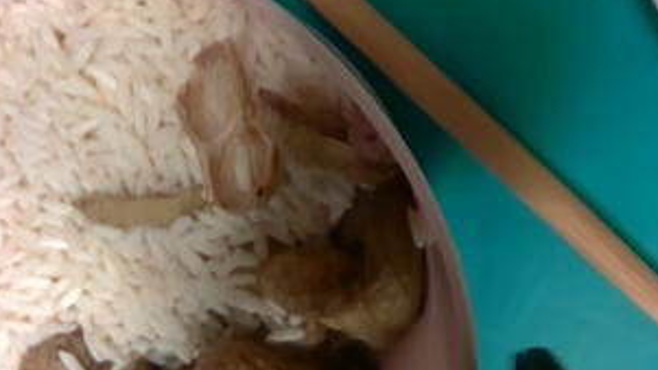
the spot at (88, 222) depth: 4.6 in.
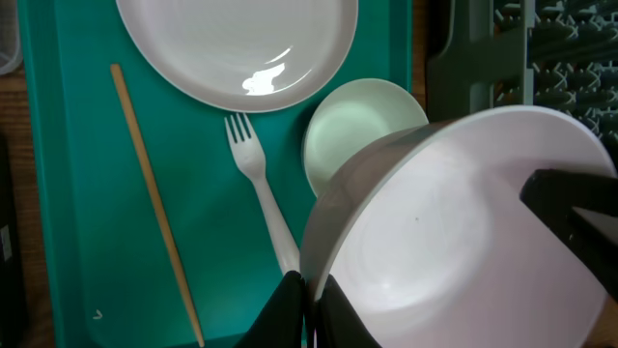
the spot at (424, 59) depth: 12.7 in.
